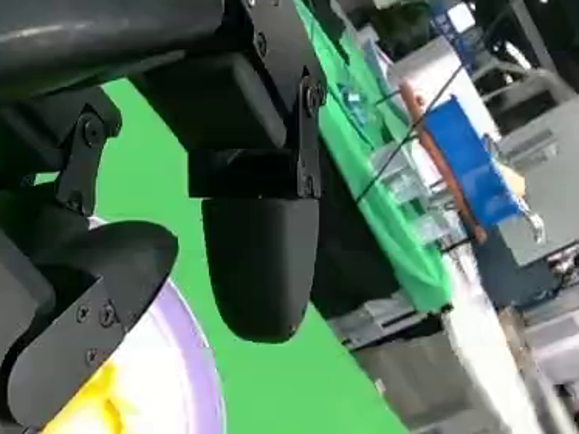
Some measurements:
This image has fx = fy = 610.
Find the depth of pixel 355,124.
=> 101.5 centimetres, roughly.
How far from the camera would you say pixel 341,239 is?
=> 102.2 centimetres.
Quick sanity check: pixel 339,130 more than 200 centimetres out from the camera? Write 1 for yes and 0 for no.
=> 0
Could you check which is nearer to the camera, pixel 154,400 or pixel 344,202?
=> Pixel 154,400 is the nearer one.
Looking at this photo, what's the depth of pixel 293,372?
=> Close to 57.9 centimetres.
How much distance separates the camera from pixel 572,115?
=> The camera is 166.3 centimetres from pixel 572,115.
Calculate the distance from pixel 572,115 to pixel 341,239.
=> My estimate is 96.8 centimetres.
